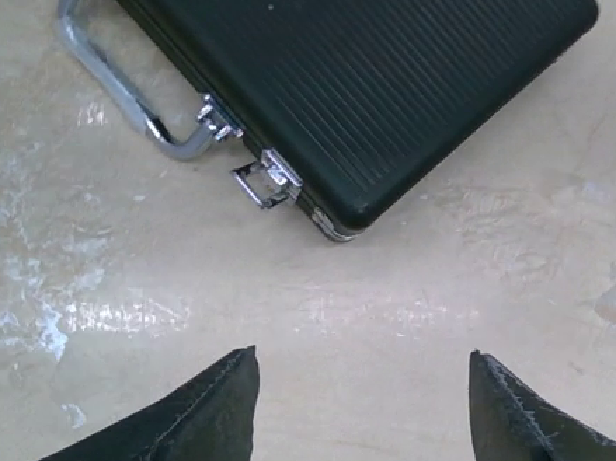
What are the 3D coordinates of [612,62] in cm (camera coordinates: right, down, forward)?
(21.4, -11.9, 40.3)

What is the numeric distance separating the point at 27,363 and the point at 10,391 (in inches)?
0.65

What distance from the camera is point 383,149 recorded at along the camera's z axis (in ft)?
1.024

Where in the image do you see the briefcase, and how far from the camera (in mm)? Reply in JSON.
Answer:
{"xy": [351, 32], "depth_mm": 322}

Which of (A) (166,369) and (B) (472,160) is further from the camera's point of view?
(B) (472,160)

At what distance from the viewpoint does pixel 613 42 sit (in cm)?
40.5

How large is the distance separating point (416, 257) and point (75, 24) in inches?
9.22

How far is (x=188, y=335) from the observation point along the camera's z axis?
352 millimetres

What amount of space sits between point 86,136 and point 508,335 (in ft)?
0.910

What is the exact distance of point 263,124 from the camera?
31.1 centimetres

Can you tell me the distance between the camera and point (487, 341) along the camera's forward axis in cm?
36.5

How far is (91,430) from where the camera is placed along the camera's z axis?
1.116 ft

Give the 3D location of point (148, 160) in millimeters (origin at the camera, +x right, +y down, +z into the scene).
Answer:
(-90, -40, 365)

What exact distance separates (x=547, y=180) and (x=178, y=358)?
10.11 inches

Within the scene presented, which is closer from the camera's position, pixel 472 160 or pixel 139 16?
pixel 139 16

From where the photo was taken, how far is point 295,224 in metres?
0.366

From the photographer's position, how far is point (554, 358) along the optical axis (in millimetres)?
367

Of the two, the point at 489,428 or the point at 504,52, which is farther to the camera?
the point at 504,52
